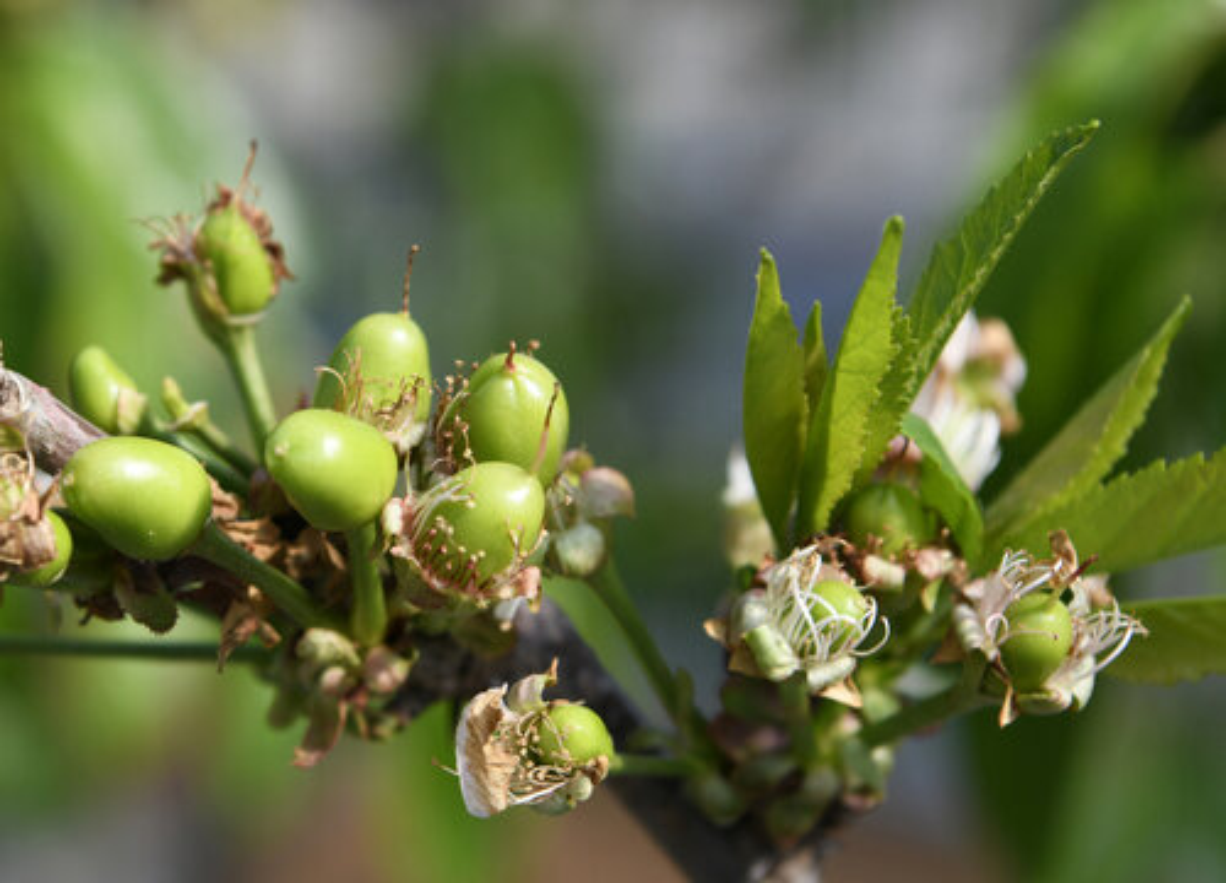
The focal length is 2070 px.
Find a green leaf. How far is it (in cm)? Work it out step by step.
Pixel: (852, 388)
Opposite edges: (810, 533), (901, 219)
Span in the image = sqrt((901 - 810)^2 + (533 - 219)^2) = 327 px
Actual span ≈ 2.0 cm
Distance = focal length * actual span / span in the image = 2070 * 2.0 / 327 = 12.7 cm
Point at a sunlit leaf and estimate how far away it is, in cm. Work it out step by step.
Pixel: (773, 401)
Opposite edges: (763, 248), (780, 548)
Span in the image = sqrt((780 - 763)^2 + (548 - 248)^2) = 300 px
Actual span ≈ 1.9 cm
Distance = focal length * actual span / span in the image = 2070 * 1.9 / 300 = 13.1 cm
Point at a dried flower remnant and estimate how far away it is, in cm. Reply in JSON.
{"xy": [1006, 624], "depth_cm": 12.8}
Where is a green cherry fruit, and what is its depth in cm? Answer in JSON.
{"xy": [138, 496], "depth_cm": 11.7}
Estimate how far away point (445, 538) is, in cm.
12.4
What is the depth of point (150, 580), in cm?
13.0
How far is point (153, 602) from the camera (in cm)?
13.0
